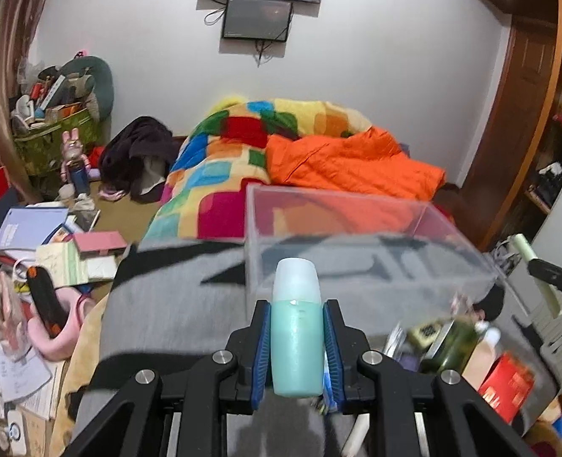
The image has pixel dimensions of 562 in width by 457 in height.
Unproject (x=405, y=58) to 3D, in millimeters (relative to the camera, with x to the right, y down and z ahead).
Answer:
(868, -1262, 1430)

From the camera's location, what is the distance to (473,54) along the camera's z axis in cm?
134.6

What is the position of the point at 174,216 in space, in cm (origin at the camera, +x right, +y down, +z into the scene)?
(-22.0, -2.7, 50.6)

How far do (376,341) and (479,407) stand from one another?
0.625 feet

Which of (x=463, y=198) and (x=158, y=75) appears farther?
(x=463, y=198)

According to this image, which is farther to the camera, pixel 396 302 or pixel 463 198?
pixel 463 198

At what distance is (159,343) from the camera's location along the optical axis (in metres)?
0.184

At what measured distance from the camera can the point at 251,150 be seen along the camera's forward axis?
763 mm

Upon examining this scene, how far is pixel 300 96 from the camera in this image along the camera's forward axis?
1.601 metres

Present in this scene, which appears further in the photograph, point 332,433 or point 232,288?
point 232,288

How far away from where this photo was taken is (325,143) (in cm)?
66.8

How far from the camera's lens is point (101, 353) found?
17.1 centimetres

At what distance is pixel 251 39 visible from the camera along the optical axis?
129.8 centimetres

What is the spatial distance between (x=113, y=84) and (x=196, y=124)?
27.77 inches

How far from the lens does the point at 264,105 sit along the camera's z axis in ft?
2.911

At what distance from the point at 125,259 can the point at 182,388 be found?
0.255 meters

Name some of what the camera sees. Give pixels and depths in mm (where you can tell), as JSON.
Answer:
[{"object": "red box", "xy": [506, 384]}, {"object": "frosted cap", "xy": [296, 280], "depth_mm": 122}, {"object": "green bottle", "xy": [451, 346], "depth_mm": 167}, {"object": "grey blanket", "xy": [164, 321], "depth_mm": 207}, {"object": "clear plastic bin", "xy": [362, 244]}]

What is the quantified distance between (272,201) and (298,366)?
0.746 ft
